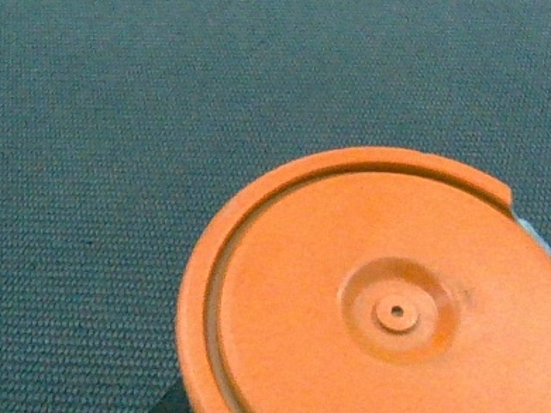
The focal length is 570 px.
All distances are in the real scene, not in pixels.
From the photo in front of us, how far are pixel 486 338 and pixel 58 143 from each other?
0.162 meters

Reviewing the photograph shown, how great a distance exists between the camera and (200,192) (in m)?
0.173

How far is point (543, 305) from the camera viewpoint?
6.5cm

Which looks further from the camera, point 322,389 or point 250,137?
point 250,137

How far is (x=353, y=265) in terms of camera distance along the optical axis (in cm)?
6.5

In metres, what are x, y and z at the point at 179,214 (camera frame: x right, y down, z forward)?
(-0.028, 0.003, 0.167)

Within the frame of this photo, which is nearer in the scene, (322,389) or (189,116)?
(322,389)

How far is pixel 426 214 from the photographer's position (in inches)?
2.73

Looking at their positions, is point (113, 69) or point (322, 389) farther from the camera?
point (113, 69)

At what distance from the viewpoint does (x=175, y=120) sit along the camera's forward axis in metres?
0.195

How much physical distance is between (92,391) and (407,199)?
0.097m

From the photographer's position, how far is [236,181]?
0.577ft

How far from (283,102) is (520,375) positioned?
15.2 centimetres

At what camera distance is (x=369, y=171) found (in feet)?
0.243

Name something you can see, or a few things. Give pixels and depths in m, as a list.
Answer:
- orange cap [398, 330]: 0.062 m

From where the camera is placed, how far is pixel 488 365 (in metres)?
0.061

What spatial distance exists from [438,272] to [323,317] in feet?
0.048

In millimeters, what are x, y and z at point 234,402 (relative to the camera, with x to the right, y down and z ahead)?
(-4, 21, 59)
